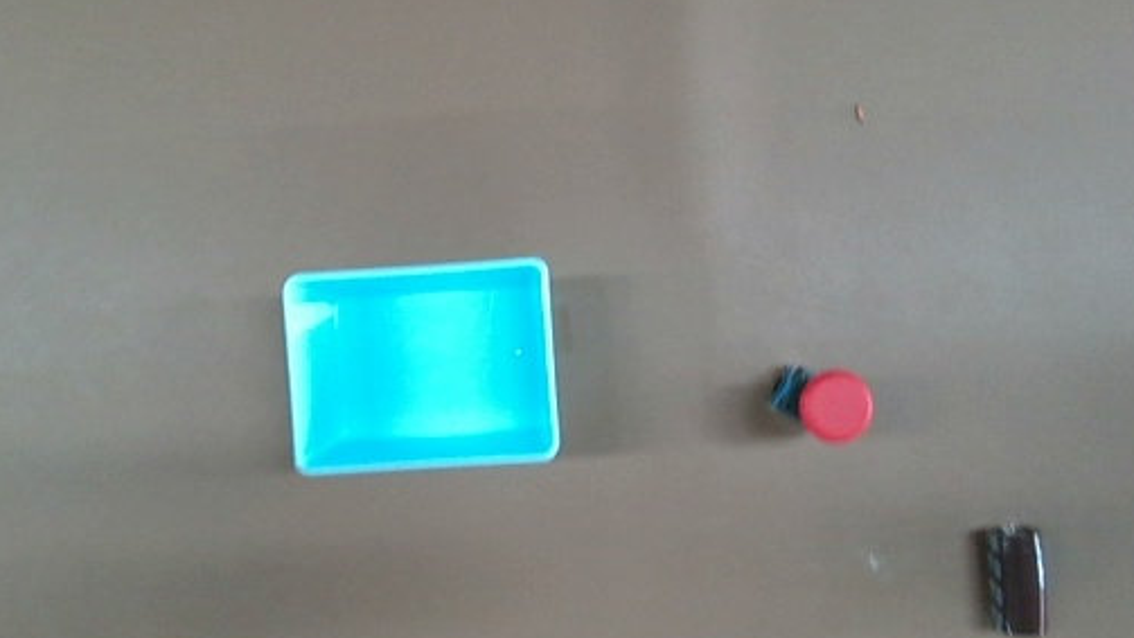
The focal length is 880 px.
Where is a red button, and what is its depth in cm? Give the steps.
Position in the image: (837, 402)
Opposite edges: (812, 380), (863, 431)
Span in the image = √((863 - 812)² + (431 - 380)²) = 72 px
Physical span ≈ 3.8 cm
Depth = focal length · physical span / span in the image = 880 · 3.8 / 72 = 46.4 cm
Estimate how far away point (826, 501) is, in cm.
53.7
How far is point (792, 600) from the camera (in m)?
0.54
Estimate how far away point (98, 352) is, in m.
0.55
